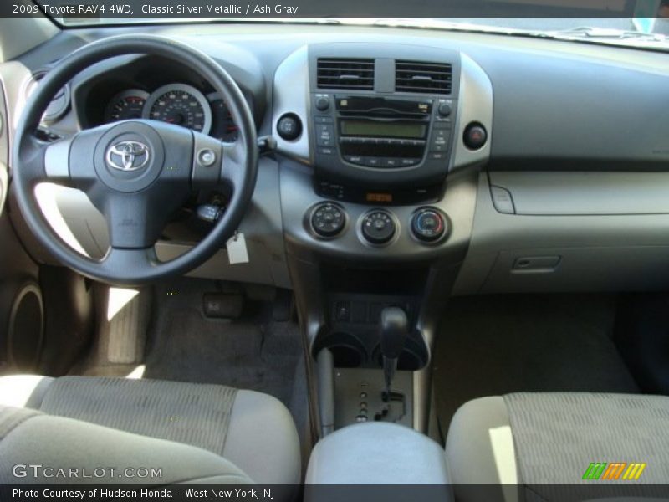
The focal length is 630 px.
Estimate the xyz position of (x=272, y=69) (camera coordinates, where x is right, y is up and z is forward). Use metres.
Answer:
(-0.16, 0.46, 1.60)

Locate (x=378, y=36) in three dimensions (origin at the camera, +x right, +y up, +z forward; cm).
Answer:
(11, 55, 163)

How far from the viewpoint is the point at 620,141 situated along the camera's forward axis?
62.3 inches

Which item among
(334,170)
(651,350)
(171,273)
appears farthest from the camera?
(651,350)

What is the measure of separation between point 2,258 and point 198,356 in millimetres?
749

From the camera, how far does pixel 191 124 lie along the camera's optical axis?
5.01 feet

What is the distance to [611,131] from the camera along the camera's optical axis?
1.58m

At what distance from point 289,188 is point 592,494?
3.11 feet

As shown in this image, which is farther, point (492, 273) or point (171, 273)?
point (492, 273)

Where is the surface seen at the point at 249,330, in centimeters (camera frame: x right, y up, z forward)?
(-30, -28, 224)

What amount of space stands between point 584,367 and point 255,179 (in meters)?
1.46

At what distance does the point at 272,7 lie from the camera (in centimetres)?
179

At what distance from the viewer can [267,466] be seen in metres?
1.20

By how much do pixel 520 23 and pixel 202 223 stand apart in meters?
1.12

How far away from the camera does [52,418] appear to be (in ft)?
2.18

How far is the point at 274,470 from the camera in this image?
119 centimetres

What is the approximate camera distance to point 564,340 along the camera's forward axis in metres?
2.26

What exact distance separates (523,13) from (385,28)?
529mm

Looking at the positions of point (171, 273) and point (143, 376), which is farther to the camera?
point (143, 376)

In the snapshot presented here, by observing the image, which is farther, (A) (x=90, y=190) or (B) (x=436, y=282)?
(B) (x=436, y=282)

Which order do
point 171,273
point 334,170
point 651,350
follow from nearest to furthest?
point 171,273
point 334,170
point 651,350

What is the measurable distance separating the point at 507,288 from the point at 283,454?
958mm

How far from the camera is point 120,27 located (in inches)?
72.2
